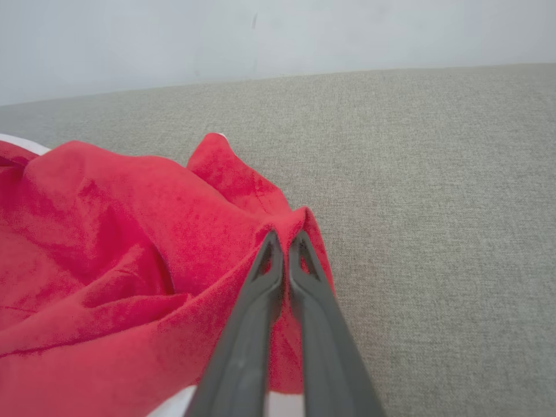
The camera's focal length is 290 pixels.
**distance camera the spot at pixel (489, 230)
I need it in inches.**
around 6 inches

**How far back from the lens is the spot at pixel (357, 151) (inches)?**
around 8 inches

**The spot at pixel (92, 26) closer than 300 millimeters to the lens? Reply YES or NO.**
NO

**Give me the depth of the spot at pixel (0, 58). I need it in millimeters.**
around 548 millimeters

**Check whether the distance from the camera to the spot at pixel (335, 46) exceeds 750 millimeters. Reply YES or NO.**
NO

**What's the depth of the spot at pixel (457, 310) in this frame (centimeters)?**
around 13 centimeters

